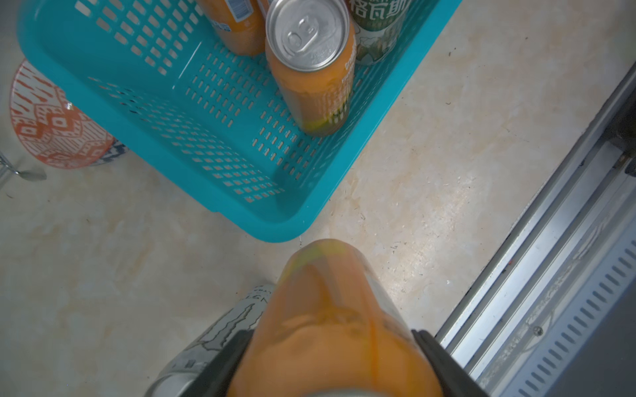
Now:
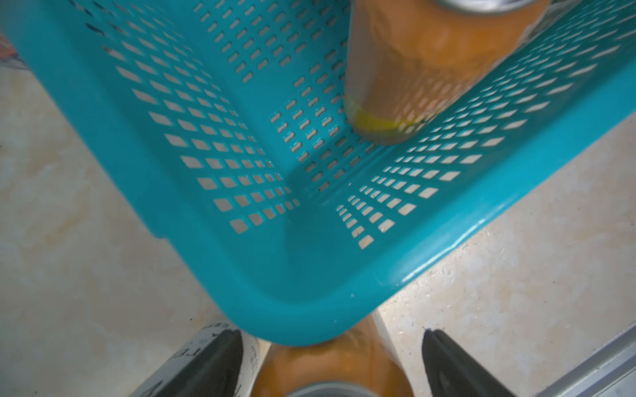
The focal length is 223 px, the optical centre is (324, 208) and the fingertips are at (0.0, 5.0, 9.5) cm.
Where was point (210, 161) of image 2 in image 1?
[225, 174]
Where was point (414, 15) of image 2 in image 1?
[294, 77]
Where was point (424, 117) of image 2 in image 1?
[338, 109]
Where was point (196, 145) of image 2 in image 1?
[215, 168]
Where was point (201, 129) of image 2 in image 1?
[215, 160]
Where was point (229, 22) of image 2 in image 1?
[209, 94]
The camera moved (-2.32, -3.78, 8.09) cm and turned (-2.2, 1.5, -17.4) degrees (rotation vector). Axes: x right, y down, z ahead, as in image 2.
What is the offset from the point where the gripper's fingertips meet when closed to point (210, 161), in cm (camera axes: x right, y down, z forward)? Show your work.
Match in image 1: (225, 174)
Lens distortion: small
Without the rotation = (225, 174) rotated by (2.2, -1.5, 17.4) degrees = (233, 135)
Disparity in y = 135 − 161 = -26 px
Pixels from centre = 135 − 208 = -73 px
Depth = (focal length × move down − pixels from centre × move ahead) / disparity = (223 × (-3.78) − (-73) × 8.09) / (-26) = (-842.94 − (-590.57)) / (-26) = -252.37 / (-26) = 9.7 cm
Right of the camera = (x − centre x) × depth / focal length = (210 − 324) × 9.7 / 223 = -5.0 cm
Down from the camera = (y − centre y) × depth / focal length = (161 − 208) × 9.7 / 223 = -2.0 cm
From the fingertips = (right, down, depth) − fingertips = (-5.0, -2.0, 9.7) − (0.0, 5.0, 9.5) = (-5.0, -7.0, 0.2) cm
Between the fingers? no
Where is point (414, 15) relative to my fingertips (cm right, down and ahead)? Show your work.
Match in image 1: (294, 77)
Lens distortion: small
Without the rotation = (294, 77) rotated by (2.2, -1.5, 17.4) degrees = (330, 61)
Disparity in x = 330 − 414 = -84 px
Pixels from centre = 330 − 324 = 6 px
Depth = (focal length × move right − pixels from centre × move ahead) / disparity = (223 × (-2.32) − 6 × 8.09) / (-84) = (-517.36 − 48.54) / (-84) = -565.9 / (-84) = 6.7 cm
Right of the camera ≈ 2.7 cm
Down from the camera ≈ -5.5 cm
From the fingertips = (right, down, depth) − fingertips = (2.7, -5.5, 6.7) − (0.0, 5.0, 9.5) = (2.7, -10.5, -2.8) cm
Between the fingers? no
